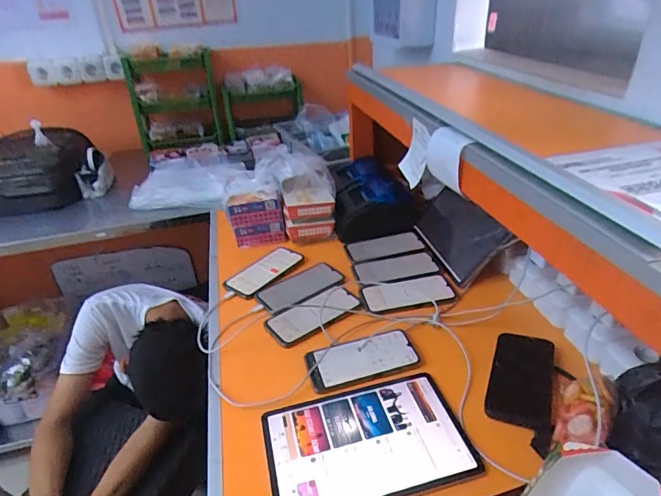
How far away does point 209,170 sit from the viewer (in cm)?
131.4

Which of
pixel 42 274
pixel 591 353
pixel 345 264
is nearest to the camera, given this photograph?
pixel 591 353

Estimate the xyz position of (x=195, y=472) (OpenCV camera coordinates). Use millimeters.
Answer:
(-286, 476, 935)

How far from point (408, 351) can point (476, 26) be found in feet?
3.048

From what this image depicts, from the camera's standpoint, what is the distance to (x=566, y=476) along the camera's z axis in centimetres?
32.1

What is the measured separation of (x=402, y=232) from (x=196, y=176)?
0.656m

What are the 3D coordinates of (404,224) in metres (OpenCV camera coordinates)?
(0.164, -0.052, 0.969)

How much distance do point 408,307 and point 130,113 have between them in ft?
3.552

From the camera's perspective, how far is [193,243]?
1854 millimetres

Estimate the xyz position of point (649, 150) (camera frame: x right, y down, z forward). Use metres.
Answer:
(0.381, -0.117, 0.526)

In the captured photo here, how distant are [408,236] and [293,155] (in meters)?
0.322

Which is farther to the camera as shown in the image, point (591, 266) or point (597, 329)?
point (597, 329)

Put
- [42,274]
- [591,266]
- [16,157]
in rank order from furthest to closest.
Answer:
1. [42,274]
2. [16,157]
3. [591,266]

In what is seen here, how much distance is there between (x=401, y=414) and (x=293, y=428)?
0.147 metres

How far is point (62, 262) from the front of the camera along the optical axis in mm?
1814

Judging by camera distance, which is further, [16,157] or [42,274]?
[42,274]

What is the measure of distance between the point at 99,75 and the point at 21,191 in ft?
1.524

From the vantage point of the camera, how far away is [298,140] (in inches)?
54.46

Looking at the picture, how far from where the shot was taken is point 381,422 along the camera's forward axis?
59.2 centimetres

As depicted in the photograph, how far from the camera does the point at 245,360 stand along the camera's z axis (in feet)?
2.334

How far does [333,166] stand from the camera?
4.026 feet

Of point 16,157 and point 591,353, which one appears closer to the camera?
point 591,353

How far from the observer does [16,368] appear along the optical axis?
1302 mm
